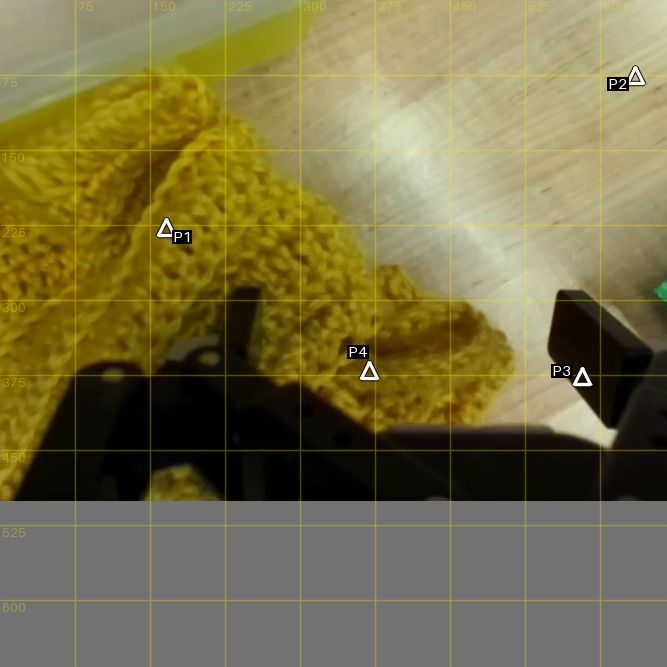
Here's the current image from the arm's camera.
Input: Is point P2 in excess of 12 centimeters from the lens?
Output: Yes.
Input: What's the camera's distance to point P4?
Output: 16.0 centimeters.
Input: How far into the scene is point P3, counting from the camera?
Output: 14.7 centimeters.
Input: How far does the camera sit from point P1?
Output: 14.7 centimeters.
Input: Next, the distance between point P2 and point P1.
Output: 19.9 centimeters.
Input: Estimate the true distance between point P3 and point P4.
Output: 5.7 centimeters.
